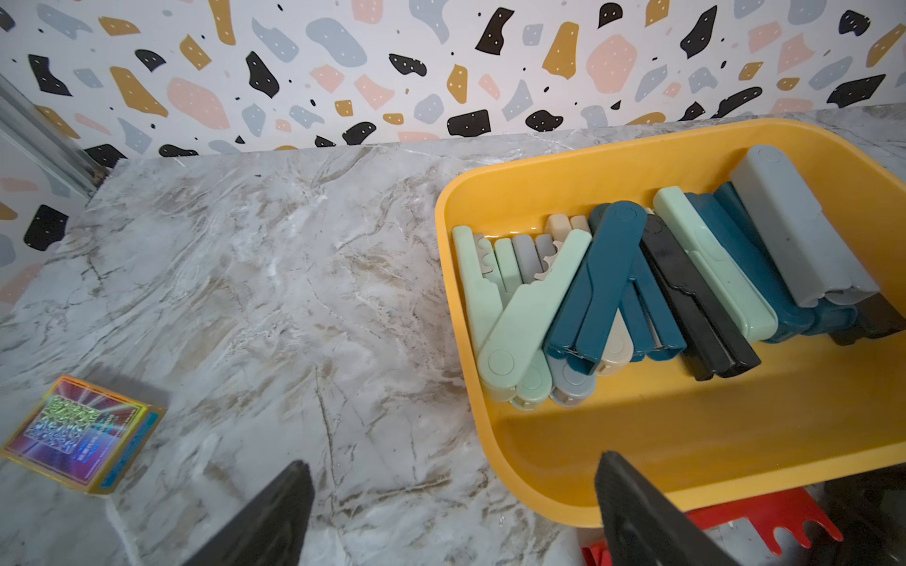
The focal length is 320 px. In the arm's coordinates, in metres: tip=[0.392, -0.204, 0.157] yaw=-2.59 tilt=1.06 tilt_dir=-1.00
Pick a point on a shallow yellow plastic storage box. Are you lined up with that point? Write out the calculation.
Shallow yellow plastic storage box: at (803, 421)
Where the gripper would land, going straight down: (454, 499)
Offset right in the image ≈ 0.249 m
Offset up in the image ≈ 0.044 m
Image right, in the arm's axes = (cos(yaw), sin(yaw)) = (cos(-2.59), sin(-2.59)) = (-0.852, -0.524)
Image up, in the arm's axes = (-sin(yaw), cos(yaw)) = (0.524, -0.852)
Move = offset right × image right + offset up × image up = 0.249 × (-0.852, -0.524) + 0.044 × (0.524, -0.852) = (-0.189, -0.168) m
New position = tip + move = (0.392, -0.204) + (-0.189, -0.168) = (0.203, -0.372) m
Length of the move = √((-0.189)² + (-0.168)²) = 0.253 m
Lined up (within 0.02 m)? 0.253 ≥ 0.02, so no
